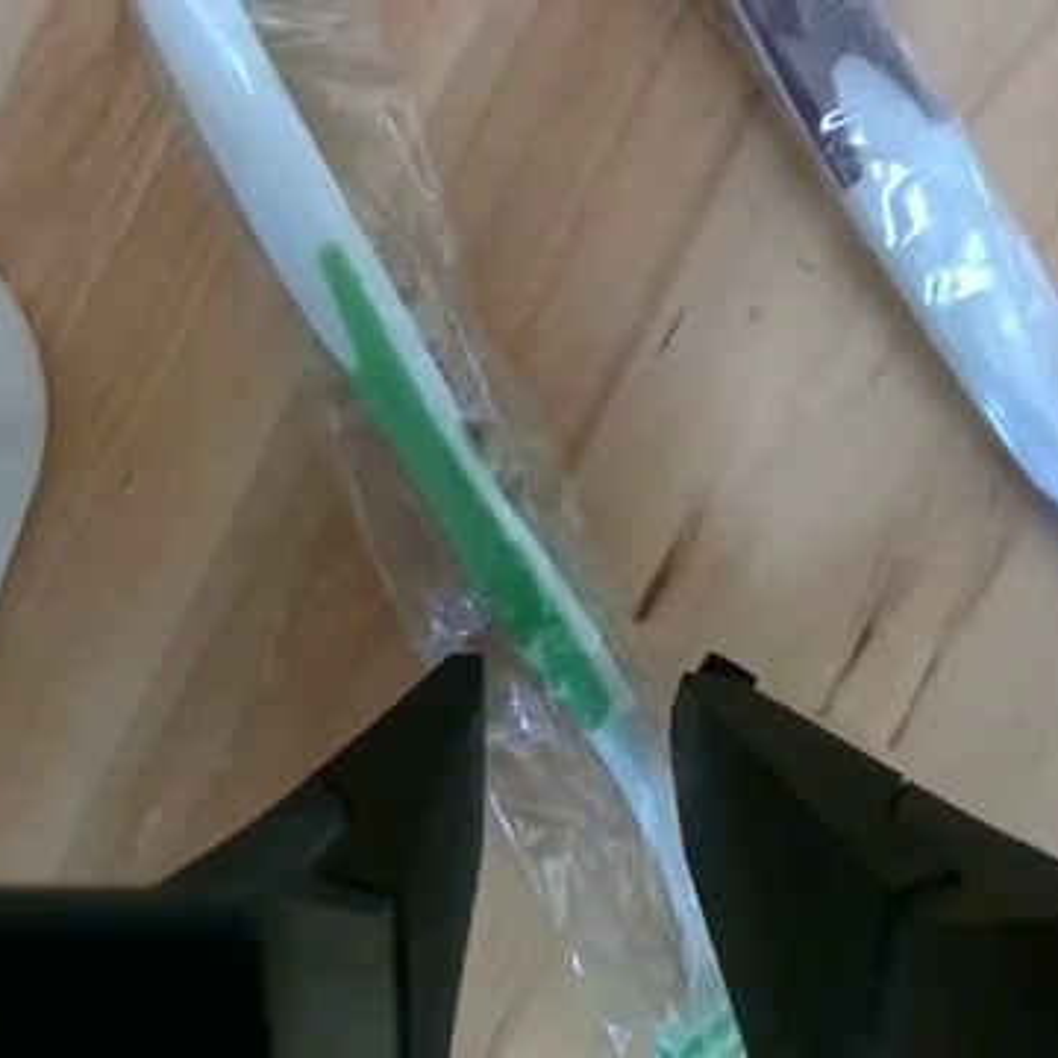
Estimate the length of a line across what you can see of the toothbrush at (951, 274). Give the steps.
True span ≈ 1.5 cm
Edges: (910, 302), (1018, 231)
Apparent span = √((1018 - 910)² + (302 - 231)²) = 129 px
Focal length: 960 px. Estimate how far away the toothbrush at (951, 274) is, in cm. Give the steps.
Depth = focal length · true span / apparent span = 960 · 1.5 / 129 = 11.2 cm
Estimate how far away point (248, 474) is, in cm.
11.3
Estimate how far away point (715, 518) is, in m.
0.116
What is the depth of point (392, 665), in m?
0.116
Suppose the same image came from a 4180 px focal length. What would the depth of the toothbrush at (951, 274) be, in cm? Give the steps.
Depth = focal length · true span / apparent span = 4180 · 1.5 / 129 = 48.6 cm
